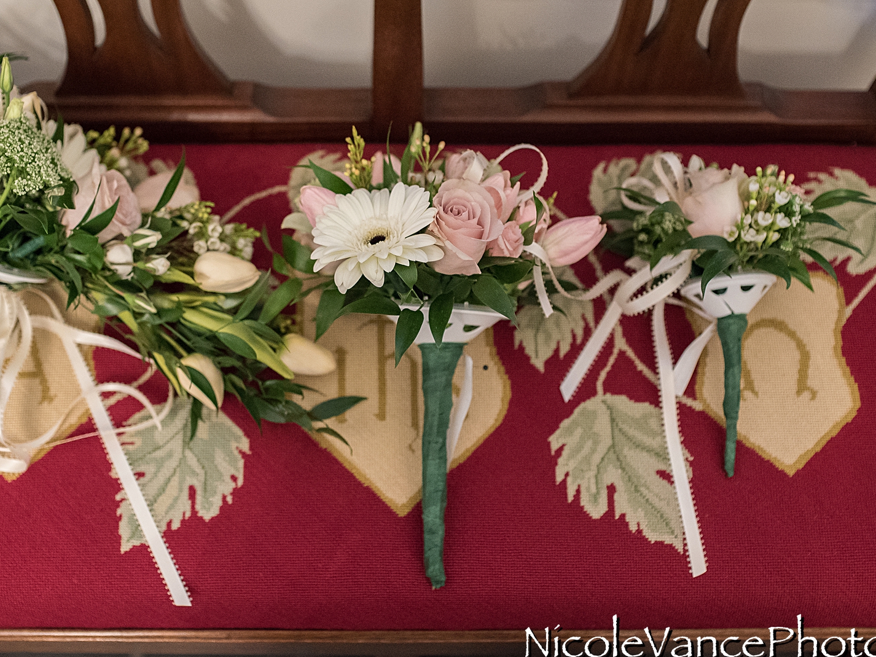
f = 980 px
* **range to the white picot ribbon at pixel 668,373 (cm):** 71
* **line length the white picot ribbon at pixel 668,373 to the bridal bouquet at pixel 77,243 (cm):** 42
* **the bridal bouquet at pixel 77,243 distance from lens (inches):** 25
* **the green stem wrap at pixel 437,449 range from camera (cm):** 66
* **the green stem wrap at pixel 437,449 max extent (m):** 0.16
